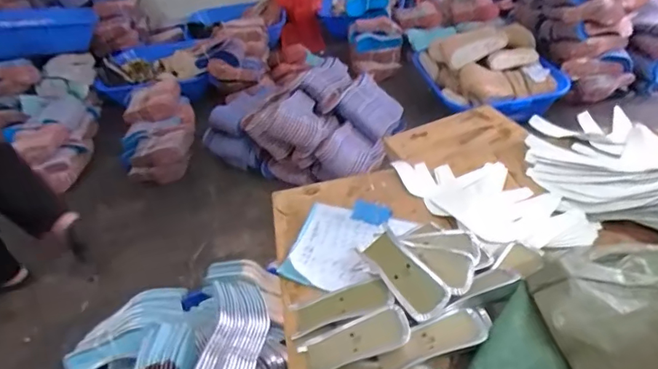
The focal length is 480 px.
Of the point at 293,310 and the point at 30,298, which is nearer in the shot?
the point at 293,310

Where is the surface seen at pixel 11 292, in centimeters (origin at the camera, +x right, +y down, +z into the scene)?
(-103.0, 35.1, 156.4)

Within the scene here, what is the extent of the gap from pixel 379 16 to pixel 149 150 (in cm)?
134.1

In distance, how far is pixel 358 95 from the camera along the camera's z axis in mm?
1835

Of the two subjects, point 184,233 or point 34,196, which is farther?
point 184,233

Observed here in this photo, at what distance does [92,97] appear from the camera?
2.332m

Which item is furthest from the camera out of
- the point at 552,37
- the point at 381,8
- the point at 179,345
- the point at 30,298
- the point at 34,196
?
the point at 381,8

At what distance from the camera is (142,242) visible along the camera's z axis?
1805mm

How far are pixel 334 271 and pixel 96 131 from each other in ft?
7.373

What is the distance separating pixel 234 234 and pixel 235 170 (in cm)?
35.9

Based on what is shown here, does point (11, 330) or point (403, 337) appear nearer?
point (403, 337)

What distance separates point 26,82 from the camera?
7.158ft

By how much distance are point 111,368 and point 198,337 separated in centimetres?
26.4

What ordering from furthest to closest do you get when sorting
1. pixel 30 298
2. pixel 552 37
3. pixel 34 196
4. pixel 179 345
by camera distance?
pixel 552 37 > pixel 30 298 > pixel 34 196 > pixel 179 345

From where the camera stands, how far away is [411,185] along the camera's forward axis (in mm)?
701

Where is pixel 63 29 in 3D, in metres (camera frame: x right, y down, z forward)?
(-1.402, -0.824, 2.501)

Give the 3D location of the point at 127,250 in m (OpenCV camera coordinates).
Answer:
(-0.729, 0.237, 1.736)

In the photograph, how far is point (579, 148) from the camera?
72.5 cm

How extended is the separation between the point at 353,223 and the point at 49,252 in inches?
60.60

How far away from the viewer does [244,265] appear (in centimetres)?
121.6

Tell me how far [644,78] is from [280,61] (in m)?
1.696

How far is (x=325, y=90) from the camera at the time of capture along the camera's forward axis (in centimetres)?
181.8

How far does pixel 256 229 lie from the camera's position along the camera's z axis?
5.423ft
